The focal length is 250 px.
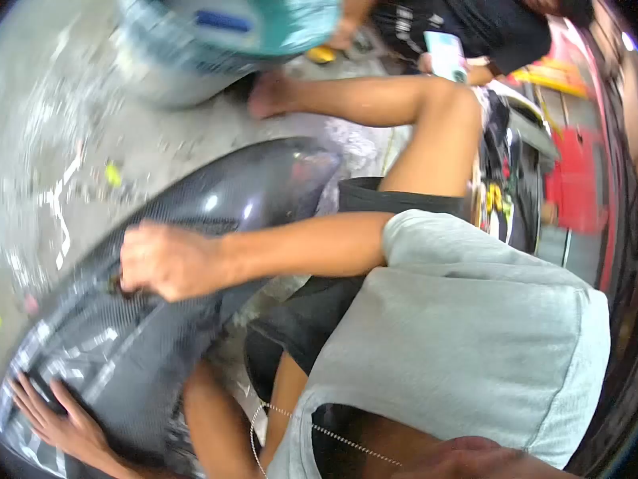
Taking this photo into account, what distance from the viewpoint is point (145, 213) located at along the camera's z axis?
0.27m

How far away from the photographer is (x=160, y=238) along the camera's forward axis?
206 mm

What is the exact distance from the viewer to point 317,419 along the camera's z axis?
187mm

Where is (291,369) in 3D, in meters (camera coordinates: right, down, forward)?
(-0.040, 0.198, 0.334)

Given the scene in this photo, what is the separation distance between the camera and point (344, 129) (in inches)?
29.75

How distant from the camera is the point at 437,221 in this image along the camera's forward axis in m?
0.25

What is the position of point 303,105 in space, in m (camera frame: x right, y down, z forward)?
(-0.031, -0.289, 0.475)

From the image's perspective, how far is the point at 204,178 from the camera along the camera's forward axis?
0.33 meters

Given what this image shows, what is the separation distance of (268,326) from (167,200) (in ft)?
0.86

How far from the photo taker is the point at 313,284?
0.46 m

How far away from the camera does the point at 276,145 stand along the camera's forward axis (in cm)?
46.2

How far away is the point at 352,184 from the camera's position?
19.08 inches

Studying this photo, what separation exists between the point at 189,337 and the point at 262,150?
34.6 cm

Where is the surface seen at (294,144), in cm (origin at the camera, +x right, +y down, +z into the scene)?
(-5.3, -20.5, 50.2)
